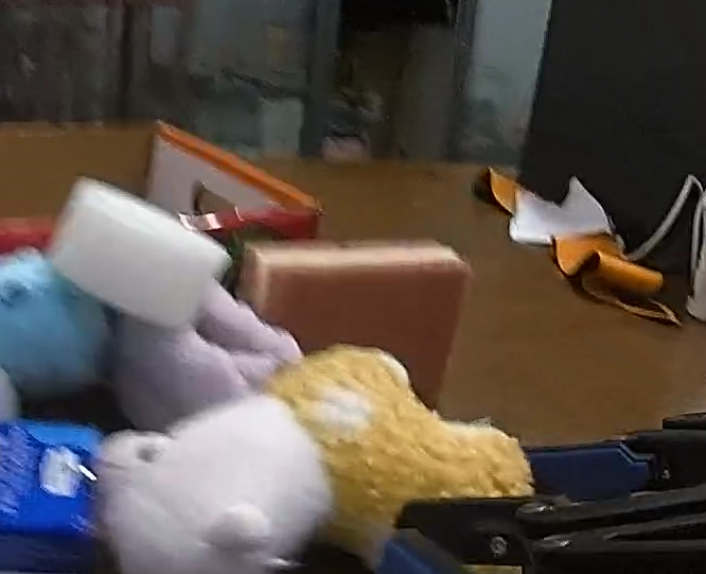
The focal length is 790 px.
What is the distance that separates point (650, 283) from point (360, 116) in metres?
2.293

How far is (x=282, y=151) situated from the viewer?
2.485 metres

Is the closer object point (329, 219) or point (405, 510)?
point (405, 510)

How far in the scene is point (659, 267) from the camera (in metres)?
0.638

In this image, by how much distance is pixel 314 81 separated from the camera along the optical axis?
2.385m

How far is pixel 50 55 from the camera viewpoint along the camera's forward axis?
151.0 centimetres

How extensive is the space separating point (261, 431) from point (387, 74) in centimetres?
264.3

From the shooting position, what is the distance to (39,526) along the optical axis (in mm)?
209

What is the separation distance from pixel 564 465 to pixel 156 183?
39.8 cm

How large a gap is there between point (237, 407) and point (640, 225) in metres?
0.540

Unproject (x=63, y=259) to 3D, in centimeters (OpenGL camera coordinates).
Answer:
(-9.9, 1.0, -25.9)

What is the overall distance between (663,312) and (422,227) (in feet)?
0.706

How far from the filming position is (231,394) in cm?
26.2

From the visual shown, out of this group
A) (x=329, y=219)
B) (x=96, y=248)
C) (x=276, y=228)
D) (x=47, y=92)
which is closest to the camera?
(x=96, y=248)

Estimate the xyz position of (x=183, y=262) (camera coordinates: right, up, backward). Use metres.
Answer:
(-0.057, 0.009, -0.267)

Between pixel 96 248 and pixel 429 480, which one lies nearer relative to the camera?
pixel 429 480

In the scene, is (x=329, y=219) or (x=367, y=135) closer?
(x=329, y=219)

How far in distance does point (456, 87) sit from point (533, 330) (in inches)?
91.49

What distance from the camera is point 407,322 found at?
1.134 ft

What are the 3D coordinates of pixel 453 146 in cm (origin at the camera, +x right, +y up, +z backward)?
(36.4, 49.3, -278.5)

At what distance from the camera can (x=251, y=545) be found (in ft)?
0.673

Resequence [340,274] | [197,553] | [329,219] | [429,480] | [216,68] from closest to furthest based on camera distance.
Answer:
1. [197,553]
2. [429,480]
3. [340,274]
4. [329,219]
5. [216,68]

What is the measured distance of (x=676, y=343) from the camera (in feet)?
1.699
